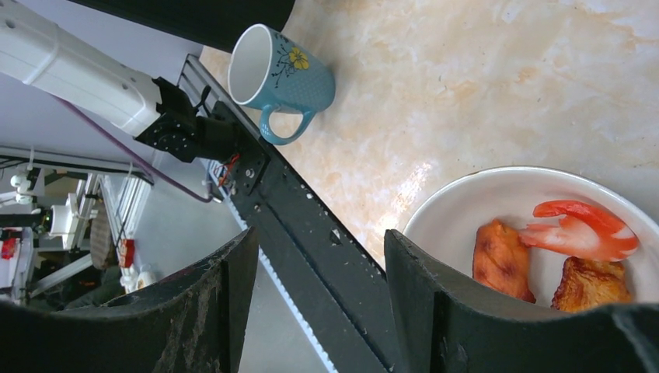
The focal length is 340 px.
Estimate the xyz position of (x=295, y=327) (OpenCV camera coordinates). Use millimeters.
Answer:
(-41, 167, 403)

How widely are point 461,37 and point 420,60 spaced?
0.042 metres

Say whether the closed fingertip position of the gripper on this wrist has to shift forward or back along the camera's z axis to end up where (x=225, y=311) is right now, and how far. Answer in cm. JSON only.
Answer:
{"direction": "back", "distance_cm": 4.9}

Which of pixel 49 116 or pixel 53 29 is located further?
pixel 49 116

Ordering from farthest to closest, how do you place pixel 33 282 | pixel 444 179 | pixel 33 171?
pixel 33 282, pixel 33 171, pixel 444 179

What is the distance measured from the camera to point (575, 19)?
0.237 metres

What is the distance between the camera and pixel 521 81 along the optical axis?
259mm

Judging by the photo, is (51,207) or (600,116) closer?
(600,116)

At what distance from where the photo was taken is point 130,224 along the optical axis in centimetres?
86.8

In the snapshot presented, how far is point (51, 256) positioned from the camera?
273.7 centimetres

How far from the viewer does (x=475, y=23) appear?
0.288 metres

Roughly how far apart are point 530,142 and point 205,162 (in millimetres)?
516

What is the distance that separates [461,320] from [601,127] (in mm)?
231

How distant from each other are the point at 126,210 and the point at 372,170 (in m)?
0.822

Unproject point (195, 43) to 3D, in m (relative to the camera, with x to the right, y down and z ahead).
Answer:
(-0.285, -0.308, 0.708)

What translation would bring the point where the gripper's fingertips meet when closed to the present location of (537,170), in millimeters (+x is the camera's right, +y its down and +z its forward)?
(116, -30, 32)

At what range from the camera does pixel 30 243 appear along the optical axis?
251.9cm

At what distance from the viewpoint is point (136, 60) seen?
2.178 ft

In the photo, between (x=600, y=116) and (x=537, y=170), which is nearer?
(x=537, y=170)

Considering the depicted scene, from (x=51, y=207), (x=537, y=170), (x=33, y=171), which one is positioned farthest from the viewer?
(x=51, y=207)

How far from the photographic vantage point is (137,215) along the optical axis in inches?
32.92

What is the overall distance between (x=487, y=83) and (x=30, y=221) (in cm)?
149.8

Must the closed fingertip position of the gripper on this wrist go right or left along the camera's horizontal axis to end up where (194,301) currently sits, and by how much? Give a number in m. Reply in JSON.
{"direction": "left", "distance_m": 0.027}

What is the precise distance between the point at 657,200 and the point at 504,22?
16.9 cm

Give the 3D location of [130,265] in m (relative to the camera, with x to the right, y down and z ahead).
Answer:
(-0.484, 0.186, 0.811)

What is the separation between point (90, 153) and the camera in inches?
28.54

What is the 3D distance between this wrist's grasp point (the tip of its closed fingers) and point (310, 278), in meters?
0.259
